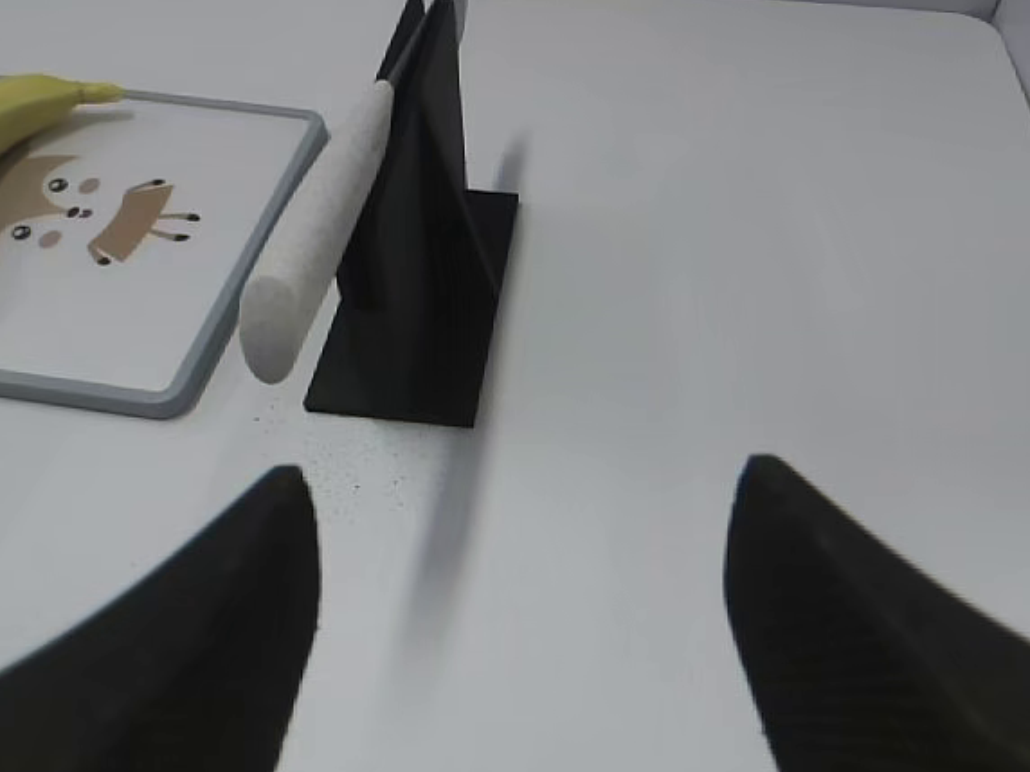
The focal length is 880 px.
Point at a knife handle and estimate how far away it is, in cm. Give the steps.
Location: (290, 278)
Opposite edges: (283, 212), (348, 242)
Size in the image = √((348 − 283)² + (242 − 212)²) = 72 px
Real size ≈ 2.2 cm
Depth = focal length × real size ÷ size in the image = 880 × 2.2 ÷ 72 = 26.9 cm
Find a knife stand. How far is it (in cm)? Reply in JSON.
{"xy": [422, 265], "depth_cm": 39.7}
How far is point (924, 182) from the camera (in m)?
0.517
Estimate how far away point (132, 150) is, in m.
0.512
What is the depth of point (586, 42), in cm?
60.2
